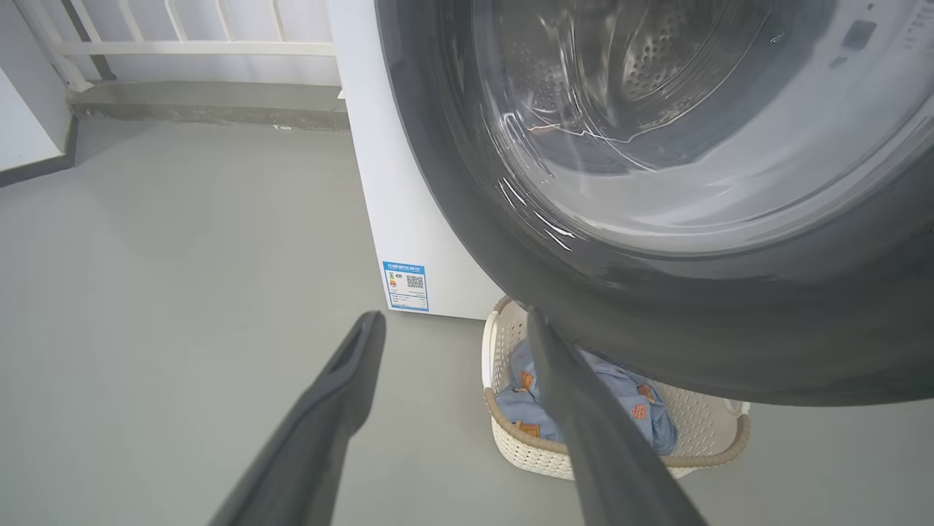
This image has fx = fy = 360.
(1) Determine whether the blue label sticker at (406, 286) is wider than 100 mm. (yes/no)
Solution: no
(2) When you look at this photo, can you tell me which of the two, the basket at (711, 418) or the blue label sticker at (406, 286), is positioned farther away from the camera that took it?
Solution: blue label sticker
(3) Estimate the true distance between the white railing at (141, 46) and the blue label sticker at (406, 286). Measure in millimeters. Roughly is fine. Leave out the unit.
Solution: 1302
